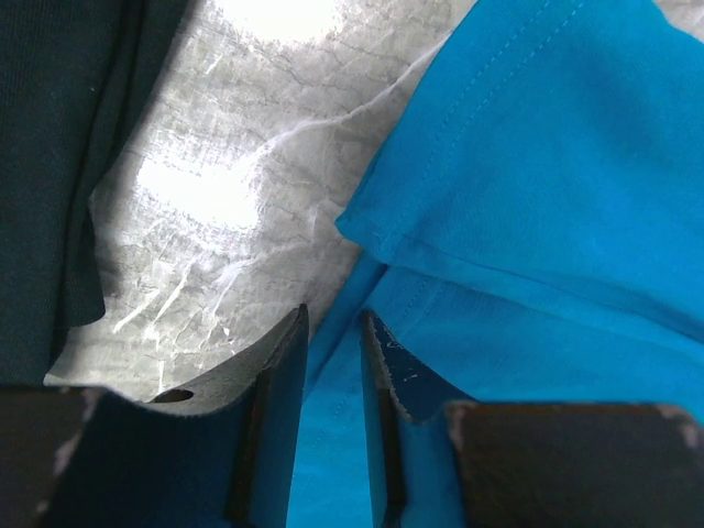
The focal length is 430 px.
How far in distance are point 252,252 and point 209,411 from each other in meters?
0.088

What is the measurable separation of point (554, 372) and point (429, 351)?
0.052 m

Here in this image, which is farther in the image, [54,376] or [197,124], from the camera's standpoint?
[54,376]

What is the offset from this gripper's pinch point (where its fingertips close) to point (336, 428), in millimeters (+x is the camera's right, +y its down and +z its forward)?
(0, 47, 22)

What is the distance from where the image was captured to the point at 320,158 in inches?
5.18

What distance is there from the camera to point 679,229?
14.2 cm

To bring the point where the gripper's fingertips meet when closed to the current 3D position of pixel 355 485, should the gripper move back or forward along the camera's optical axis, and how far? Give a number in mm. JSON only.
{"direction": "forward", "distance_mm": 37}

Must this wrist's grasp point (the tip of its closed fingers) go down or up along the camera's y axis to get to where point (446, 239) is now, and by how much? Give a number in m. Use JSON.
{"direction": "up", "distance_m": 0.026}

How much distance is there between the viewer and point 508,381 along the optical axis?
167 mm

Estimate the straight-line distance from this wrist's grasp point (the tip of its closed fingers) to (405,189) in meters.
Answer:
0.050

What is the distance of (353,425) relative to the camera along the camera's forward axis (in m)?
0.171

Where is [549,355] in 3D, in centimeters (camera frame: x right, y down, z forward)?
(7.5, 3.4, 16.2)

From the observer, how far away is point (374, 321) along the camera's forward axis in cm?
12.8

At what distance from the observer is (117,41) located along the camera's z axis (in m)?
0.101

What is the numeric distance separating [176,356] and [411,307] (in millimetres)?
87

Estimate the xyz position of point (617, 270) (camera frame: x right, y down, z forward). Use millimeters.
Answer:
(91, 1, 145)

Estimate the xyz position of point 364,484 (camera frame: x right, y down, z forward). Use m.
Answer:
(0.006, 0.094, 0.186)

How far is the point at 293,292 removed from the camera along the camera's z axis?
149 mm

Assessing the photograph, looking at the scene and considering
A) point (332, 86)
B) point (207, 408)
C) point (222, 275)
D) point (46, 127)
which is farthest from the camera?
point (222, 275)

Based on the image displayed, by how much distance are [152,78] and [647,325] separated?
0.183 m

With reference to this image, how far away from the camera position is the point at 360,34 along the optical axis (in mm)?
119

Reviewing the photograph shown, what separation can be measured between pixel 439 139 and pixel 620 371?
0.392 feet

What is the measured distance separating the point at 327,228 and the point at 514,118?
0.065 metres

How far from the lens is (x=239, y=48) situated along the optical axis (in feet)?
0.389

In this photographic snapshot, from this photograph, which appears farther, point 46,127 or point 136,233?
point 136,233

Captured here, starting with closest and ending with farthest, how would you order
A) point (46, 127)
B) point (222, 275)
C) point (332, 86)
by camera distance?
point (46, 127) → point (332, 86) → point (222, 275)

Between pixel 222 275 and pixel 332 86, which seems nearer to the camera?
pixel 332 86
